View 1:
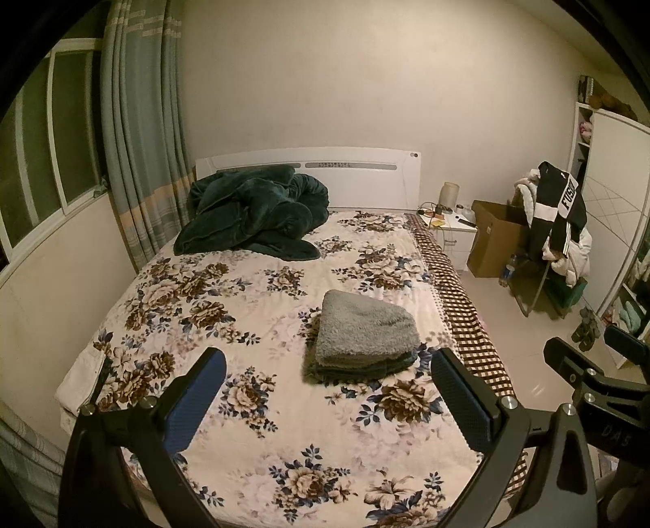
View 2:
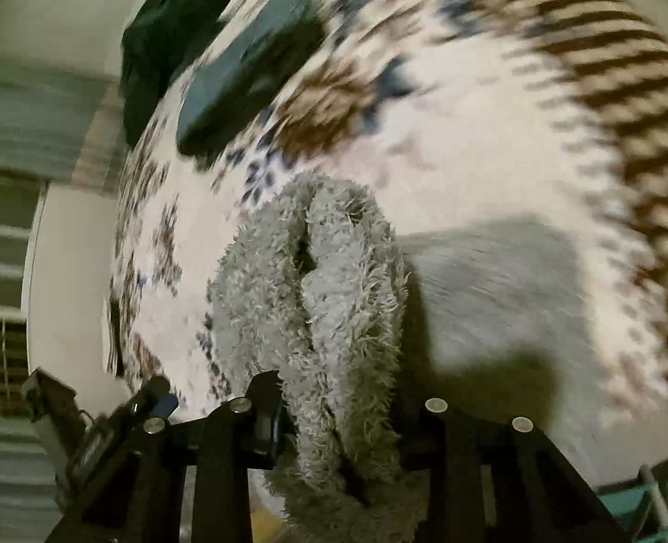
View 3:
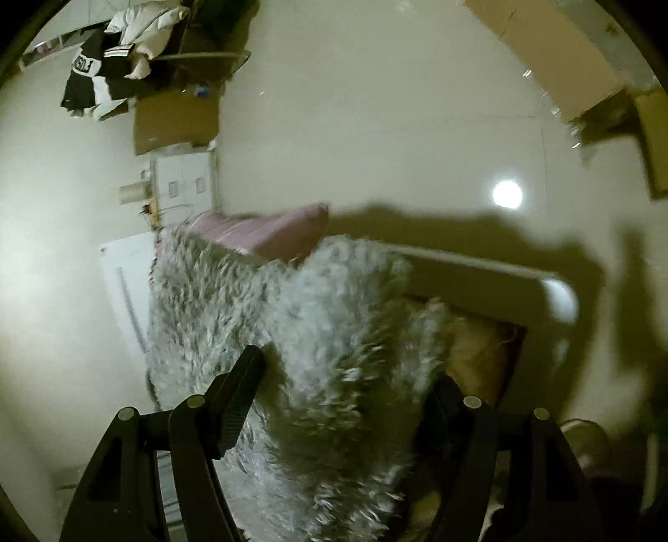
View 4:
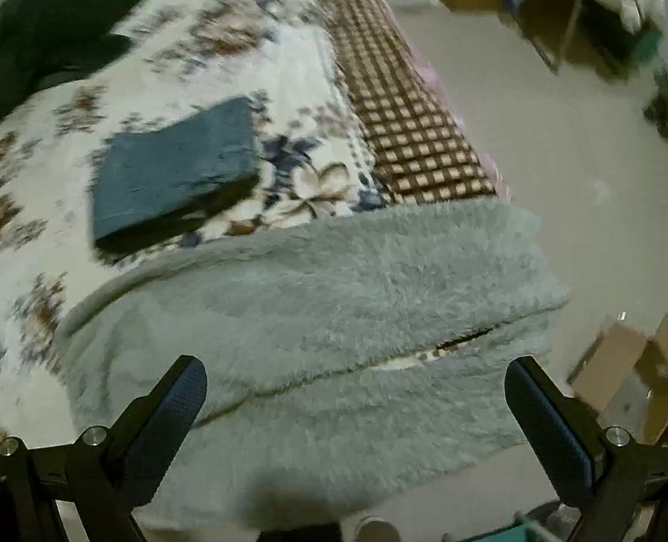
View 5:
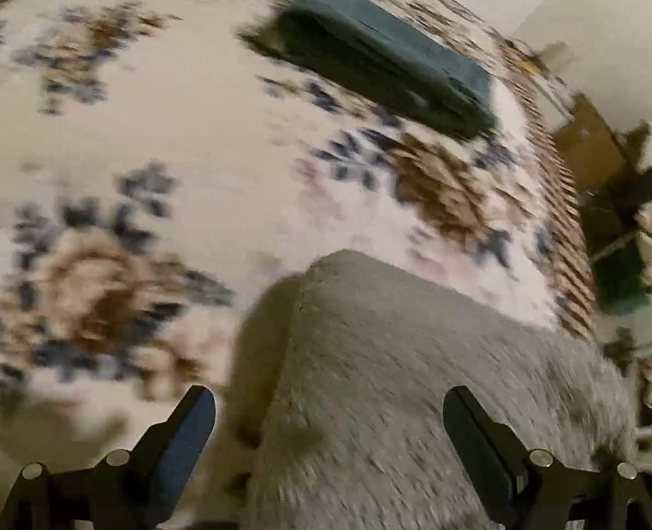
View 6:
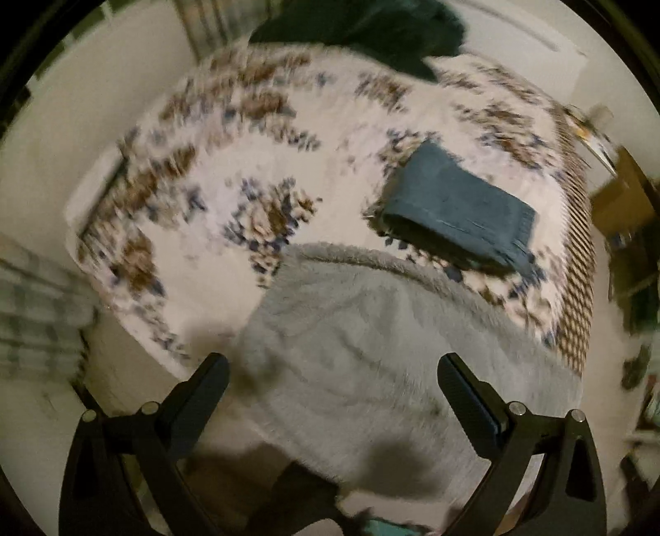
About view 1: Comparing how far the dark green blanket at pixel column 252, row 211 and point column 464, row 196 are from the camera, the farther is point column 464, row 196.
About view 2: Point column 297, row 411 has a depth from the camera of 0.09 m.
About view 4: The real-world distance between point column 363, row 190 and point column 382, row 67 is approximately 0.33 m.
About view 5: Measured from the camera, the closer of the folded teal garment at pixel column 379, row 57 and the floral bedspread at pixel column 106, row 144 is the floral bedspread.
